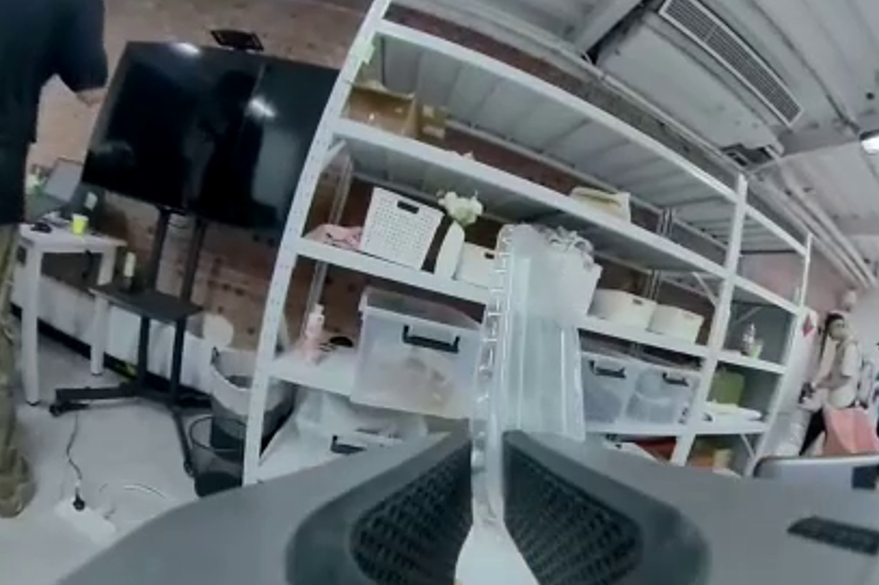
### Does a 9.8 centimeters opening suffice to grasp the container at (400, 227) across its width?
No.

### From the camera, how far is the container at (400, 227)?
About 106.5 centimeters.

